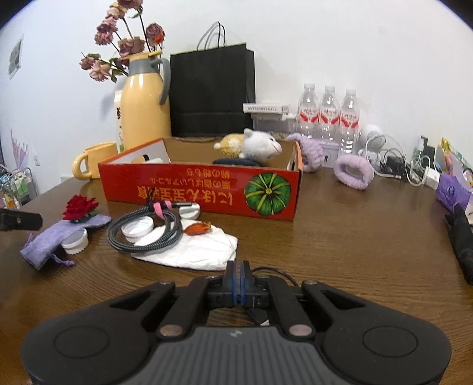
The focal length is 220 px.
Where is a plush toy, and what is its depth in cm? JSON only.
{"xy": [258, 146], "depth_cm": 32.2}
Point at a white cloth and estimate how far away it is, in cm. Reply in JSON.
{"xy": [206, 251], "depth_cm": 21.0}
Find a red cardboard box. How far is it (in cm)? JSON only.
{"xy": [188, 177], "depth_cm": 29.0}
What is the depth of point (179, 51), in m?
0.600
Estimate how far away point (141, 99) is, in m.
0.459
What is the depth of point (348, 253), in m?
0.228
